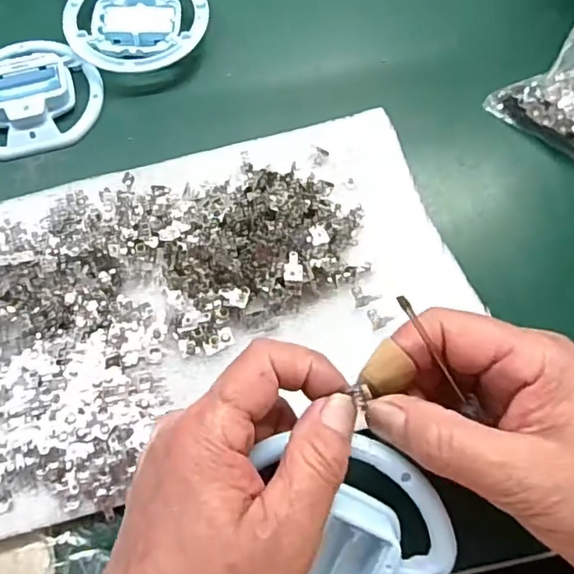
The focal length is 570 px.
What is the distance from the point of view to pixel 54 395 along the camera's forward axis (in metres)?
0.298

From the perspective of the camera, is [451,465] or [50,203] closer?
[451,465]

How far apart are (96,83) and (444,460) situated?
32.3 centimetres

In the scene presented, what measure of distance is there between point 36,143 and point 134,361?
0.559ft

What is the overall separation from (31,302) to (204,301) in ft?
0.327

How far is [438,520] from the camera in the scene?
26.6 cm

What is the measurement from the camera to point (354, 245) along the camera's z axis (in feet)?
1.164

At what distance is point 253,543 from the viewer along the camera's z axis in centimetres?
21.0

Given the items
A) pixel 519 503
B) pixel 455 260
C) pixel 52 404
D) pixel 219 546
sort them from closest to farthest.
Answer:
pixel 219 546, pixel 519 503, pixel 52 404, pixel 455 260

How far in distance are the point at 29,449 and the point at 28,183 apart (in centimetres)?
17.0

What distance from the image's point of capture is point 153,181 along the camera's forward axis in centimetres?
35.4

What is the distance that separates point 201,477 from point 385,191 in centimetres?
22.3

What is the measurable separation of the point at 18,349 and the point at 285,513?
17.8 centimetres

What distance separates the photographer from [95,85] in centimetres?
38.4

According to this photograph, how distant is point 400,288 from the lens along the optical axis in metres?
0.349

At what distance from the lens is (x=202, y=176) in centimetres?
35.8

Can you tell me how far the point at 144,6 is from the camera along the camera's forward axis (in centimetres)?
40.4

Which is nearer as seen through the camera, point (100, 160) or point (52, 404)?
point (52, 404)

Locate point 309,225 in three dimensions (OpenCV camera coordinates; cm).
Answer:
(1.2, -3.7, 34.3)

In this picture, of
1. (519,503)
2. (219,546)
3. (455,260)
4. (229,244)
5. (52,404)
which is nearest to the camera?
(219,546)

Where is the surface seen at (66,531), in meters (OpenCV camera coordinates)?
(-0.112, 0.121, 0.294)

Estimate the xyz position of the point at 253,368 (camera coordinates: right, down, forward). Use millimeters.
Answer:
(-14, 32, 238)

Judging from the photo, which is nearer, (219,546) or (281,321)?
(219,546)
